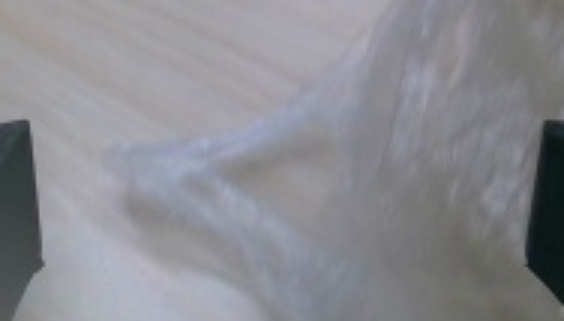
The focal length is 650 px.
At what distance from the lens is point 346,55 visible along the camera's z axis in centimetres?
30.2

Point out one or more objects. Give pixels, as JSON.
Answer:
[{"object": "clear plastic bag", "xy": [430, 190]}]

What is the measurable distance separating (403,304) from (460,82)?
10.2cm

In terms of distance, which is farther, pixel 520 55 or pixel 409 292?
pixel 409 292

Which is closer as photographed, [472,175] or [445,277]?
[472,175]

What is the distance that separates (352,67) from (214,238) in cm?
10.3

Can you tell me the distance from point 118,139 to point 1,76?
7.6 cm

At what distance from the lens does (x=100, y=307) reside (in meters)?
0.235

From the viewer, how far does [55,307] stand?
235 mm

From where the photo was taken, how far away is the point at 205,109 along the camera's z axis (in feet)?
0.940

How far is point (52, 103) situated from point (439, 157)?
19.9 cm

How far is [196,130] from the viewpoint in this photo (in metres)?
0.280

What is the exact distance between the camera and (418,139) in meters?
0.158

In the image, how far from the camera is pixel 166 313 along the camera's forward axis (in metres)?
0.233

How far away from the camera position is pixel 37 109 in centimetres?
29.0

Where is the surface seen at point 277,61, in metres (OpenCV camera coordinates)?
(-0.003, -0.046, 0.302)

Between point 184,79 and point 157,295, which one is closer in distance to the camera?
point 157,295

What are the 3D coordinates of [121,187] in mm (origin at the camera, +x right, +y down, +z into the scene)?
(-66, 11, 264)
